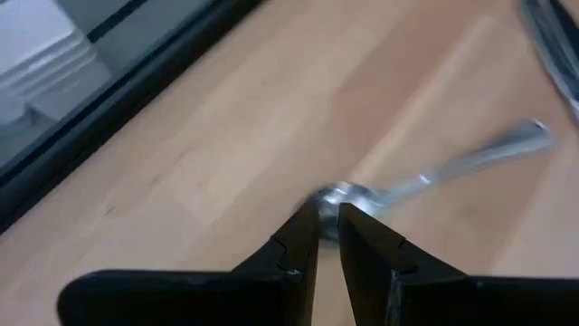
the spoon at (434, 174) further than 0.37 metres from cam
Yes or no?
Answer:
no
Depth to point (332, 182), please. No need to be exact. Use a full sentence.
Answer:
From where the picture was taken, point (332, 182) is about 0.19 metres away.
In this image, which is closer: point (156, 77) or point (57, 259)? Use a full sentence.
Answer:
Of the two, point (156, 77) and point (57, 259), the one nearest the camera is point (57, 259).
